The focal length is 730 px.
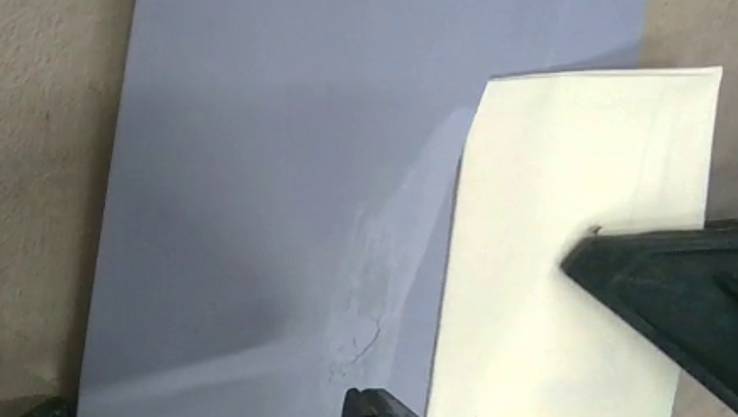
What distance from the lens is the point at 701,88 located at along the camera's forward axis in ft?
0.67

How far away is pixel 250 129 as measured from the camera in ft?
0.48

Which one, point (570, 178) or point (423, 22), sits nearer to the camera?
point (423, 22)

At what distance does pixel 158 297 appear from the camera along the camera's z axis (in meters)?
0.14

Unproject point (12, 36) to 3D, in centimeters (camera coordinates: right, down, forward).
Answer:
(-5.8, -2.8, 11.4)

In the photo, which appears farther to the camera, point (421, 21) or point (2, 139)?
point (421, 21)

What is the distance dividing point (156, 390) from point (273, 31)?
7.9 cm

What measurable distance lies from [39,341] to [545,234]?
13.5 cm

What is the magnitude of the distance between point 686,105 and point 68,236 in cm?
15.9

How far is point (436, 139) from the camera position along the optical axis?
17.7 centimetres

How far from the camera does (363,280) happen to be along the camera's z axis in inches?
6.95

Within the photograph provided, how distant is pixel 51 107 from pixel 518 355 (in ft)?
0.48

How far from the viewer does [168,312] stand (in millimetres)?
147

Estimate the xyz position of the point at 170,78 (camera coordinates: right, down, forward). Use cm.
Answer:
(-3.7, -2.4, 13.3)

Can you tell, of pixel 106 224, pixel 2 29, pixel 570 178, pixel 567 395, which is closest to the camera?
pixel 2 29

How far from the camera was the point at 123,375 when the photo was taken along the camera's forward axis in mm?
144

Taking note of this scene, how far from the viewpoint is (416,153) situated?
0.17 m

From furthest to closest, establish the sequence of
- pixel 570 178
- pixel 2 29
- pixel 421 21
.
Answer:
pixel 570 178 → pixel 421 21 → pixel 2 29

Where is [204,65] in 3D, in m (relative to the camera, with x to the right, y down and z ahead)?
(-0.031, -0.027, 0.136)

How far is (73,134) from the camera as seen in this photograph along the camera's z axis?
0.12 m

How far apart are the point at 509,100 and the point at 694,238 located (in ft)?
0.21

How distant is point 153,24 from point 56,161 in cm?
3.0

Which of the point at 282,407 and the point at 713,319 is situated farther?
the point at 713,319
